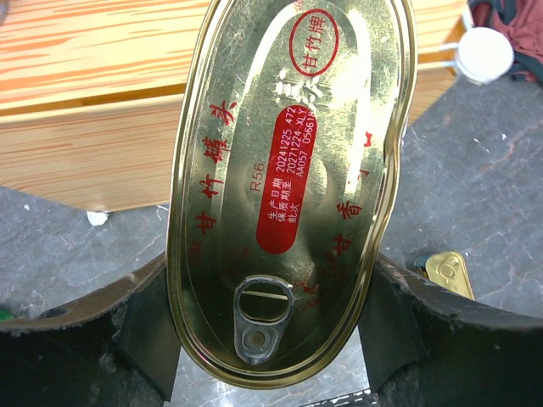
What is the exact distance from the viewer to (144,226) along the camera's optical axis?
1.658ft

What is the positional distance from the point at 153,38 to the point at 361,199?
0.187m

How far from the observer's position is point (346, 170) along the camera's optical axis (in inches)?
4.24

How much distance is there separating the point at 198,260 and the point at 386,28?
0.307 feet

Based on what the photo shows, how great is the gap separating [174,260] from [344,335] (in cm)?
6.3

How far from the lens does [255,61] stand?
0.333ft

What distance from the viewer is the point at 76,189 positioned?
36.0 centimetres

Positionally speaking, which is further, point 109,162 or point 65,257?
point 65,257

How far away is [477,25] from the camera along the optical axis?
1.766 ft

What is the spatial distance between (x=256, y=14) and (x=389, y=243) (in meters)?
0.461

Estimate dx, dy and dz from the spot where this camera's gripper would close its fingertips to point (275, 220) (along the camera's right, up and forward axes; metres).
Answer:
(0.002, 0.013, -0.040)

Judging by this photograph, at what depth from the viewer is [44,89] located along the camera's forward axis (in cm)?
20.5

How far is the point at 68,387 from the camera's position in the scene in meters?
0.060

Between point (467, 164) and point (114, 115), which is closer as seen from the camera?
point (114, 115)

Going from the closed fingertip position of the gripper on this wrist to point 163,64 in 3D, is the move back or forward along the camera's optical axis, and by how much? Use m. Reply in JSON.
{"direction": "forward", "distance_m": 0.062}

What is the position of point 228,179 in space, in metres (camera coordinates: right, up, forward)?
(-0.015, 0.008, 0.107)

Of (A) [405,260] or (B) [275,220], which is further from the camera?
(A) [405,260]

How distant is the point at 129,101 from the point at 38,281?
427mm

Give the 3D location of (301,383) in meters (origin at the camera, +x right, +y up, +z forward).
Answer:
(0.036, -0.260, 0.473)

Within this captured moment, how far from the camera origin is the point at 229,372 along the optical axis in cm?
11.4

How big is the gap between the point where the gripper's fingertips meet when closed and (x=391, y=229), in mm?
403

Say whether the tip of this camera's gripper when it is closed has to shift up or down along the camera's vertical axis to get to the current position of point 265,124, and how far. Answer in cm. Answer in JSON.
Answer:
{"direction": "up", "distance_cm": 4.4}

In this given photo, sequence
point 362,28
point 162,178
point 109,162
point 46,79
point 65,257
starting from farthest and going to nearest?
point 65,257
point 162,178
point 109,162
point 46,79
point 362,28

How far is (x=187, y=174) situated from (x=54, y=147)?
8.19 inches

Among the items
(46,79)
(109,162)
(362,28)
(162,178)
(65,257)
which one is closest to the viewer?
(362,28)

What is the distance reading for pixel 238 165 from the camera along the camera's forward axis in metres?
0.106

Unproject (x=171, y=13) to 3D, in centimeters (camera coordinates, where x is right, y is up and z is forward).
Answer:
(-7.1, 12.7, 22.1)
